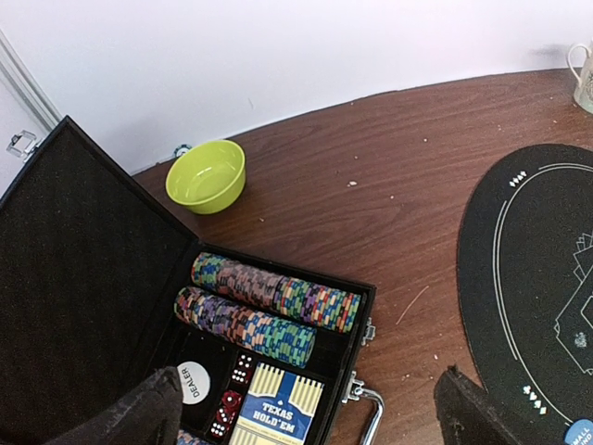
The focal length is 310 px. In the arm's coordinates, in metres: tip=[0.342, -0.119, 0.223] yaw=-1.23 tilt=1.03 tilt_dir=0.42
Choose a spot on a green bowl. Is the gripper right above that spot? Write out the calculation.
Green bowl: pixel (207, 178)
Going straight down, the gripper lands at: (338, 406)
Gap right in the picture ≈ -0.174 m
Gap up in the picture ≈ 0.293 m
Picture right, in the arm's axes = (cos(yaw), sin(yaw)) = (cos(-1.23), sin(-1.23)) = (0.334, -0.942)
Picture up, in the arm's axes = (-sin(yaw), cos(yaw)) = (0.942, 0.334)
Move = gap right × picture right + gap up × picture up = -0.174 × (0.334, -0.942) + 0.293 × (0.942, 0.334) = (0.218, 0.262) m
Goal = tip + move = (0.342, -0.119) + (0.218, 0.262) = (0.560, 0.143) m
Length of the move = √(0.218² + 0.262²) = 0.341 m
Lined up (within 0.02 m)? 0.341 ≥ 0.02, so no
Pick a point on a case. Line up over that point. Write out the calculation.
Case: pixel (95, 259)
Going straight down, the gripper lands at: (338, 406)
Gap right in the picture ≈ -0.221 m
Gap up in the picture ≈ 0.110 m
Picture right, in the arm's axes = (cos(yaw), sin(yaw)) = (cos(-1.23), sin(-1.23)) = (0.334, -0.942)
Picture up, in the arm's axes = (-sin(yaw), cos(yaw)) = (0.942, 0.334)
Move = gap right × picture right + gap up × picture up = -0.221 × (0.334, -0.942) + 0.110 × (0.942, 0.334) = (0.030, 0.245) m
Goal = tip + move = (0.342, -0.119) + (0.030, 0.245) = (0.372, 0.126) m
Length of the move = √(0.030² + 0.245²) = 0.247 m
Lined up before the move (within 0.02 m)? 0.247 ≥ 0.02, so no
